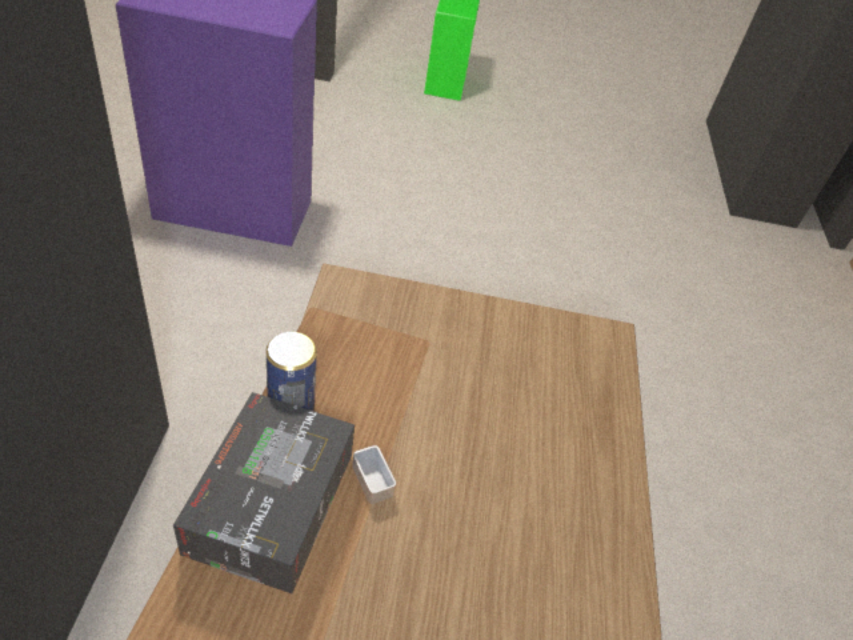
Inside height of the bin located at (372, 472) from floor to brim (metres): 0.026
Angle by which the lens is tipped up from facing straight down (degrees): 45
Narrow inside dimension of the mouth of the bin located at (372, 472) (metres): 0.032
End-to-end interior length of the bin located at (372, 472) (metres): 0.062
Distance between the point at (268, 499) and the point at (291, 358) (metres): 0.184
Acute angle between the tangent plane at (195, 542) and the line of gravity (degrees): 0
